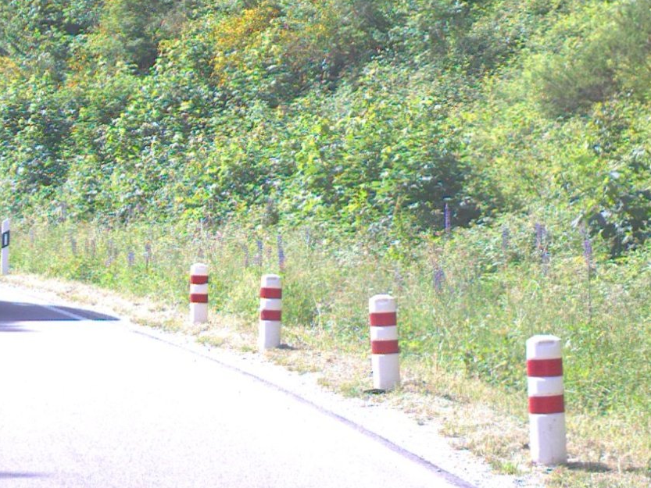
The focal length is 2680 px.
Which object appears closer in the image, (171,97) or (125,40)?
(171,97)

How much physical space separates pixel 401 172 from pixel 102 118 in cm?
2607

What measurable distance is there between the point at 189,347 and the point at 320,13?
30665 millimetres

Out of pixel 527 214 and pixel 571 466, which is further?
pixel 527 214

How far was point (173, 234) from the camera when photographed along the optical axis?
46.4 metres

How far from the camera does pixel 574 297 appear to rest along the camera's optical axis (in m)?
23.8

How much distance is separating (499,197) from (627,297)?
10.9 meters

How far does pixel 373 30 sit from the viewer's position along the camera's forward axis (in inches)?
2156

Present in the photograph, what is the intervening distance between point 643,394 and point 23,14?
183 feet

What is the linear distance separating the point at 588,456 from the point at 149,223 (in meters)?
38.3

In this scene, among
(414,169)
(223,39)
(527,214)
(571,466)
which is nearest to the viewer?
(571,466)

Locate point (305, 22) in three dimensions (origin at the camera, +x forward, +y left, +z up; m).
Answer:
(57.30, 0.42, 4.71)

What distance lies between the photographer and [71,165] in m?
62.7

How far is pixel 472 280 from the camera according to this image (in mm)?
28053

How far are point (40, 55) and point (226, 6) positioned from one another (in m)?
7.80

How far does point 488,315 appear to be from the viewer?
26.6 meters

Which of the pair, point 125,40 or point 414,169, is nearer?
point 414,169

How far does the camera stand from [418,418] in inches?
727

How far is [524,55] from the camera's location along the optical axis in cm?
5125

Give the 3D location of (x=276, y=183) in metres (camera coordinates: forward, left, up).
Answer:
(47.41, 0.88, 1.06)

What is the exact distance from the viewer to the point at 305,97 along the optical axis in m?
55.6

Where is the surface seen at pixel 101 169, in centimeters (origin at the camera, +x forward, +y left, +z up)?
(6010, 503, 167)

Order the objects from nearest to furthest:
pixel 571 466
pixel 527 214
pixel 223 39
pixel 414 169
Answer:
pixel 571 466 → pixel 527 214 → pixel 414 169 → pixel 223 39
